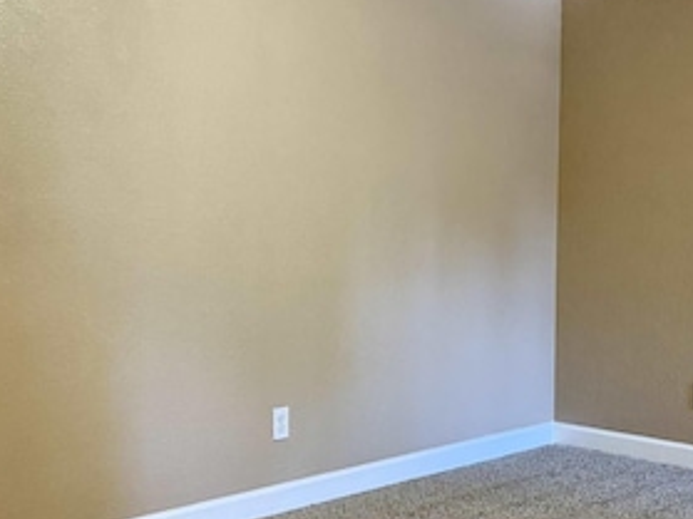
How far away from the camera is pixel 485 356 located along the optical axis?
513cm

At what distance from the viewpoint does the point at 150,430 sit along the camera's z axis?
12.6ft

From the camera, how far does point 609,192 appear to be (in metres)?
5.28

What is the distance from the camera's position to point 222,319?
13.2ft

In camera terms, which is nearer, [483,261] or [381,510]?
[381,510]

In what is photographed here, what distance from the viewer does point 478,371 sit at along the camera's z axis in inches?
201

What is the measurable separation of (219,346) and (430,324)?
1.19 metres

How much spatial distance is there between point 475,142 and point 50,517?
2.57 m

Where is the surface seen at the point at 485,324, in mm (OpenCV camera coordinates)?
(678, 313, 5120)

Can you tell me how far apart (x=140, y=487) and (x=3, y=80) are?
4.84ft

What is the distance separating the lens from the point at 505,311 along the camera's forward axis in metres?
5.23

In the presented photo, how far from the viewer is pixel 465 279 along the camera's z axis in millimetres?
5013

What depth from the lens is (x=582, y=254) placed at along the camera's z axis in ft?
17.7

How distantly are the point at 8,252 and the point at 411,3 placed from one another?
84.6 inches

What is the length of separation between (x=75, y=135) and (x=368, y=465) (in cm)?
192

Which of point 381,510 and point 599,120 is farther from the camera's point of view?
point 599,120

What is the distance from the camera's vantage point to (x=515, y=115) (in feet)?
17.2

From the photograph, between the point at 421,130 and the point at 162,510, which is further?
the point at 421,130

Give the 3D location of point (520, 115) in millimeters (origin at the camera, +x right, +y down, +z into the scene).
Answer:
(874, -723, 5261)

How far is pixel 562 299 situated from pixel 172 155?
97.1 inches

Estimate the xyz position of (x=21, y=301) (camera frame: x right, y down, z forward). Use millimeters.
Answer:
(-1044, 135, 3480)
